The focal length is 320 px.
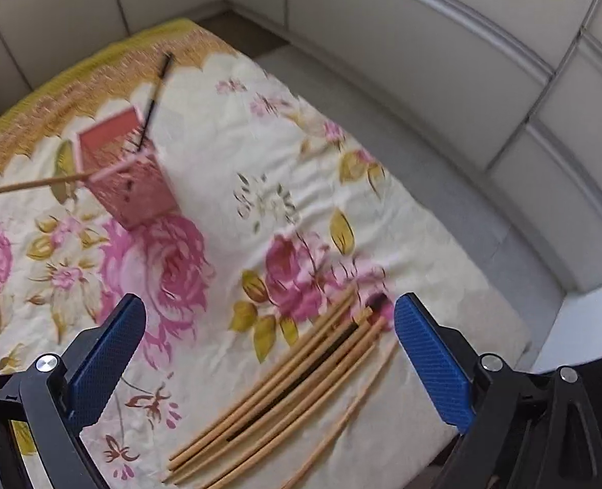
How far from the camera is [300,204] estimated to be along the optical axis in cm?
33.5

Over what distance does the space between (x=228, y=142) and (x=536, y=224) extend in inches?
27.72

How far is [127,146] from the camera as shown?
281 mm

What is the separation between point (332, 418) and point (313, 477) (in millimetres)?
62

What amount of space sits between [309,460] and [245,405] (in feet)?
0.26

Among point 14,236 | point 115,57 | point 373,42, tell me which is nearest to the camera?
point 14,236

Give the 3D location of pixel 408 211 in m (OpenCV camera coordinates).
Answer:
(0.121, -0.035, 0.339)

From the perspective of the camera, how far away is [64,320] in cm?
26.3

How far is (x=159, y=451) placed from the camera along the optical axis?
0.23 m

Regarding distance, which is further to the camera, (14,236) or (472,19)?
(472,19)

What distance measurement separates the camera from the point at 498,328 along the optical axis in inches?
11.34

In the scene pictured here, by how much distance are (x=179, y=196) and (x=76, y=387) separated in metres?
0.30

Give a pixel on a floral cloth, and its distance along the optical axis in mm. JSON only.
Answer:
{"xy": [221, 194], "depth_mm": 336}

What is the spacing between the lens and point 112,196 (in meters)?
0.26

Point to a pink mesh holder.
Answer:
(129, 178)

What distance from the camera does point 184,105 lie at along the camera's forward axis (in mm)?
385

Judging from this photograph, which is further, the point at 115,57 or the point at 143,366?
the point at 115,57

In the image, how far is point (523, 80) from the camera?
0.43m

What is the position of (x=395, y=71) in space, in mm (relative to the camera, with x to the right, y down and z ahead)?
(244, -417, 670)
